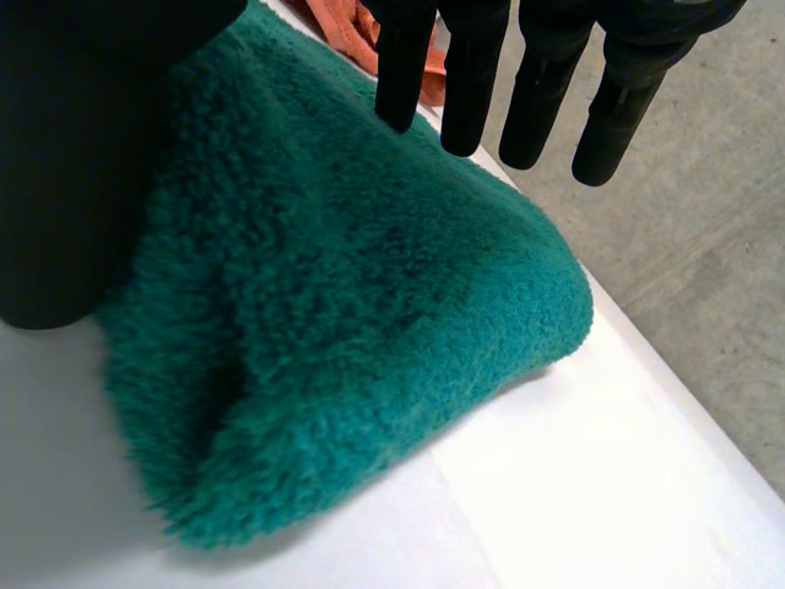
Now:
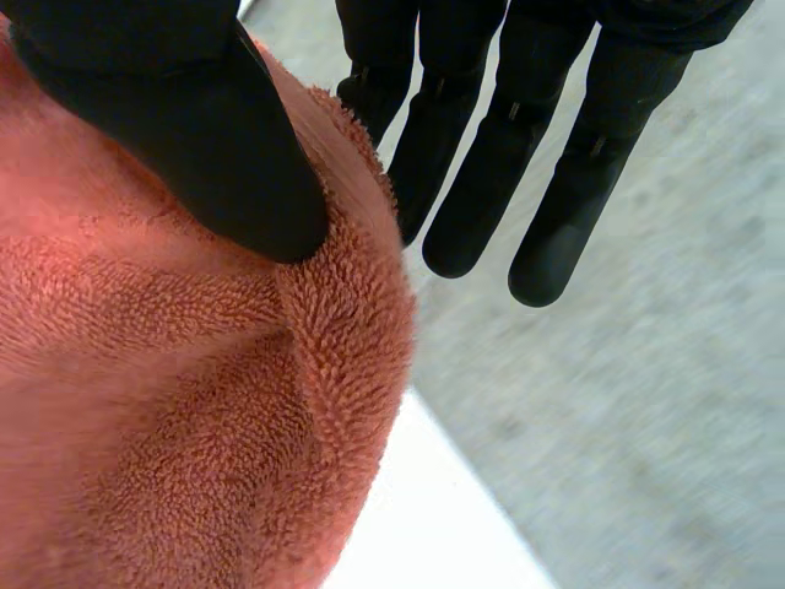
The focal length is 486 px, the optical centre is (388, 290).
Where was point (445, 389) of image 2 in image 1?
[720, 374]
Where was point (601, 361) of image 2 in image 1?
out of view
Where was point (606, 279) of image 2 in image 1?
out of view
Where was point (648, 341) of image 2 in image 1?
out of view
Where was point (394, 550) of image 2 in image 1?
[768, 543]
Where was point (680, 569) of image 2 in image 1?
out of view
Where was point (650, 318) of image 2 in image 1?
out of view
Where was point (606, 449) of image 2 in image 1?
out of view
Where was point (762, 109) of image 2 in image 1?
out of view
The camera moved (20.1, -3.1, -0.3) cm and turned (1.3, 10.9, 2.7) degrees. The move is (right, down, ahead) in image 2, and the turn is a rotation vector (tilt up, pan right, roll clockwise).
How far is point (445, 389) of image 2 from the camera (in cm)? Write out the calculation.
Match in image 1: (720, 374)
Lens distortion: small
Without the rotation = (720, 374) rotated by (-1.3, -10.9, -2.7) degrees = (603, 364)
Disparity in x = 603 - 445 = 158 px
Pixels from centre = 603 - 388 = 215 px
Depth = (focal length × move right - pixels from centre × move ahead) / disparity = (486 × 20.1 - 215 × (-0.3)) / 158 = (9768.6 - (-64.5)) / 158 = 9833.1 / 158 = 62.2 cm
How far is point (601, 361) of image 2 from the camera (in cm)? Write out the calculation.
Match in image 1: out of view, so can't triangulate
Depth by eye ≈ 53.1 cm
